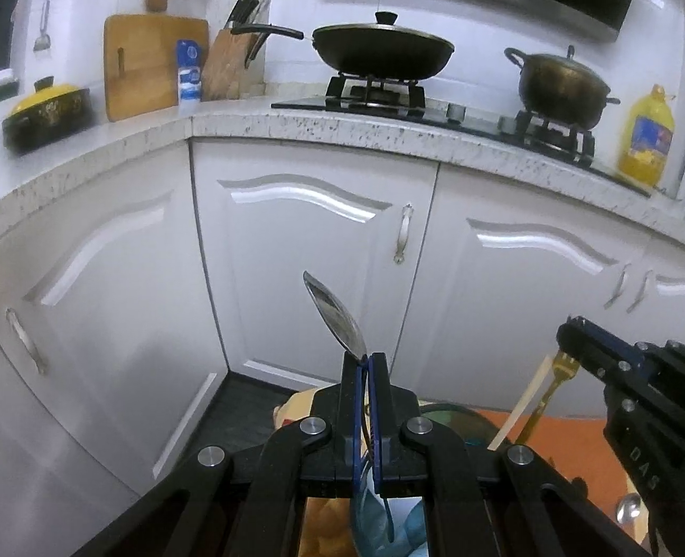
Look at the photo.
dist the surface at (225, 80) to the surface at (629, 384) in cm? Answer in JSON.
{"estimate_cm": 99.9}
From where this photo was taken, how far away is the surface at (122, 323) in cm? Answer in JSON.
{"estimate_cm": 45.7}
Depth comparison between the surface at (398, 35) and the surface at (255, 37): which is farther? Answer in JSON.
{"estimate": "surface at (255, 37)"}
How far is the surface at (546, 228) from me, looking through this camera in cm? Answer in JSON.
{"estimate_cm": 46.4}
